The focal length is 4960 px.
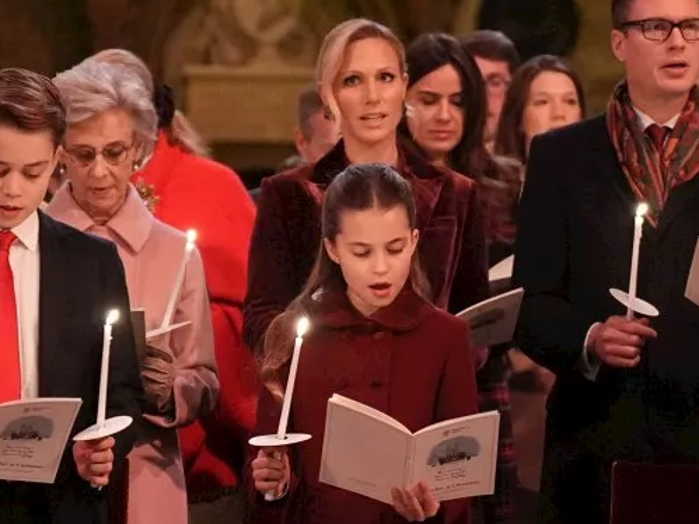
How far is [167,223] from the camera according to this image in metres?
11.5

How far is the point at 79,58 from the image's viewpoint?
27.9 m

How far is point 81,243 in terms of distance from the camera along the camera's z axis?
8783 mm

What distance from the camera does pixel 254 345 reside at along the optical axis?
9.75 m

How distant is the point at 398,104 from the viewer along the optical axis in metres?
10.2

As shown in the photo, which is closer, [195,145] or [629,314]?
[629,314]

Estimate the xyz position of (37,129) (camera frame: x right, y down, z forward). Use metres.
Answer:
(-0.54, -0.23, 8.64)

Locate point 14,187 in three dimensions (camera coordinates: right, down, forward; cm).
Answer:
(-58, -13, 863)

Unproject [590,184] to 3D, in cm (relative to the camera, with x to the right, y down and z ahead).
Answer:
(49, -16, 1005)

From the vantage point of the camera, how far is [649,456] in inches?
391

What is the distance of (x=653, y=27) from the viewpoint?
1009cm

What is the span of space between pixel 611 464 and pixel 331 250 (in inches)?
36.2

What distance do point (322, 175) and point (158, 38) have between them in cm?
1786

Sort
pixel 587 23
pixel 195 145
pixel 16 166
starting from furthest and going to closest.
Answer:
pixel 587 23, pixel 195 145, pixel 16 166

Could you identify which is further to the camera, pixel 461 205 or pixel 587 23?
pixel 587 23

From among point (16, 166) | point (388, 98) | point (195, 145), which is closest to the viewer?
point (16, 166)

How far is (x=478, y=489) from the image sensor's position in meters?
8.46

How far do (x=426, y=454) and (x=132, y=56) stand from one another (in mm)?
3857

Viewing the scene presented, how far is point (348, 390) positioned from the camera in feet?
29.4

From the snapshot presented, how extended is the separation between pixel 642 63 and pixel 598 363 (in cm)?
73

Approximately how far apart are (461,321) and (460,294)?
3.52 feet

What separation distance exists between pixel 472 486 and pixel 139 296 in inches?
77.5

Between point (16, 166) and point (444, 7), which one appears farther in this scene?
point (444, 7)
